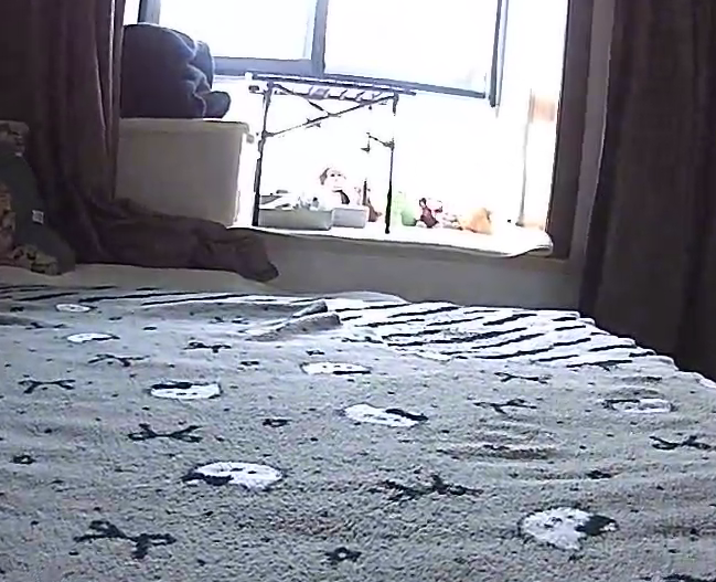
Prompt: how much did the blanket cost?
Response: Can't tell from a photo.

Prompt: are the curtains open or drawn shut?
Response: They're open, pulled to either side of the window.

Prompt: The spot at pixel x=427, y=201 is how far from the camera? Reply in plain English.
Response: The camera depth at the spot at pixel x=427, y=201 is 8.9 ft.

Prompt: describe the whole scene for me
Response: A bed covered with a fuzzy grey patterned blanket fills the foreground. Behind it is a bright window with a wide sill holding a small folding-style table, a pale box with something dark and bulky on top, and some small colourful items. Dark curtains hang on both sides.

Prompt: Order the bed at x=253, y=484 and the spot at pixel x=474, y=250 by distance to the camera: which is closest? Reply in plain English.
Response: The bed at x=253, y=484 and the spot at pixel x=474, y=250 differ in depth, and the closer of them is the bed at x=253, y=484.

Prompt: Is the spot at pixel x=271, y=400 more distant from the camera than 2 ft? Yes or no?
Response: Yes

